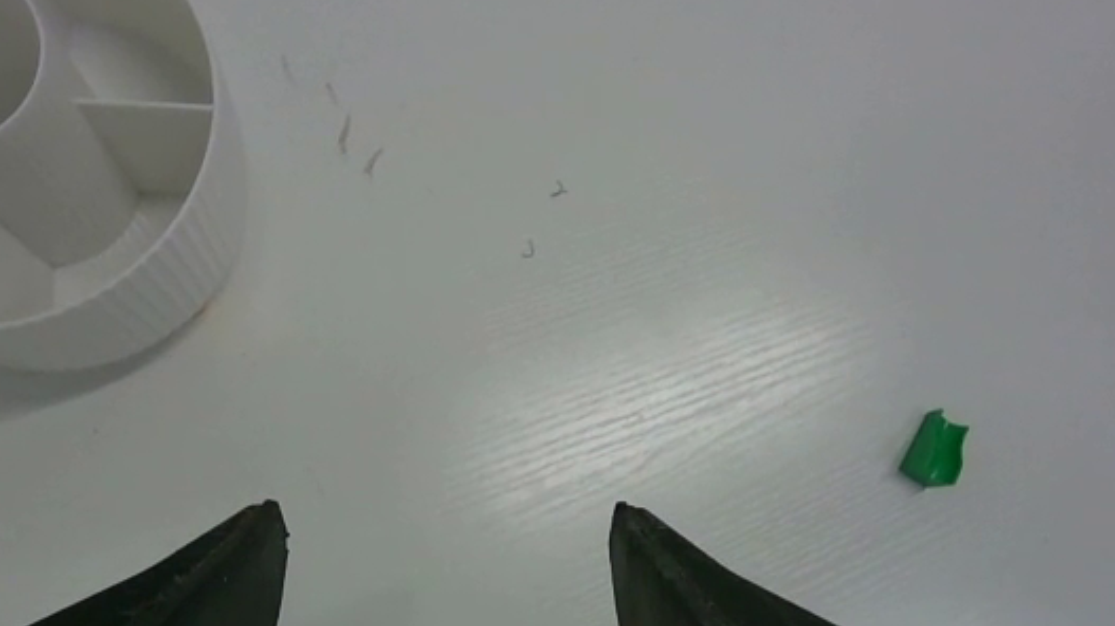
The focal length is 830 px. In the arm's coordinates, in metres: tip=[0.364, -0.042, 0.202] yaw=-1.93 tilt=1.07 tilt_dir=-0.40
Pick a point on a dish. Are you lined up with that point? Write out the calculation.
Dish: at (115, 307)
Where the gripper would land if lowered straight down: (425, 563)
Error right in the picture ≈ -0.099 m
Error up in the picture ≈ 0.077 m
Picture right, in the arm's axes = (cos(yaw), sin(yaw)) = (cos(-1.93), sin(-1.93)) = (-0.352, -0.936)
Picture up, in the arm's axes = (-sin(yaw), cos(yaw)) = (0.936, -0.352)
Move = error right × picture right + error up × picture up = -0.099 × (-0.352, -0.936) + 0.077 × (0.936, -0.352) = (0.107, 0.066) m
Target = tip + move = (0.364, -0.042) + (0.107, 0.066) = (0.471, 0.024) m
Length of the move = √(0.107² + 0.066²) = 0.126 m
Lined up (within 0.02 m)? 0.126 ≥ 0.02, so no
